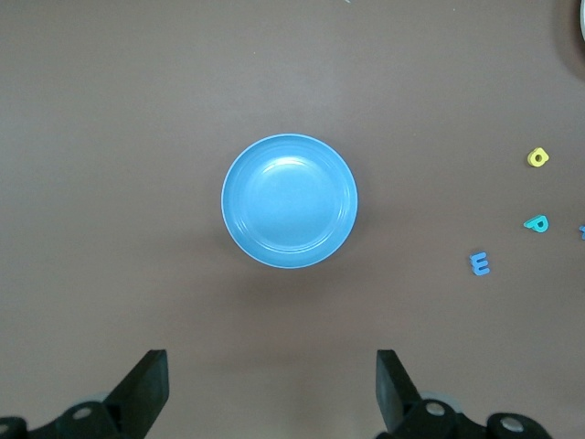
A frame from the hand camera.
1. I need to know: is point (245,45) nearer the camera than point (570,298) is?
Yes.
2. Range to point (74,57)?
494 mm.
3. At what distance from the camera does point (303,336) appear?
579 mm.
4. More than 800 mm between the camera and point (526,164)?
No.
5. Distance to point (343,385) exceeds distance to point (231,58) by how much?
98 mm.
6. How long would a straight line from point (343,385) to point (231,58) be?
545 mm.
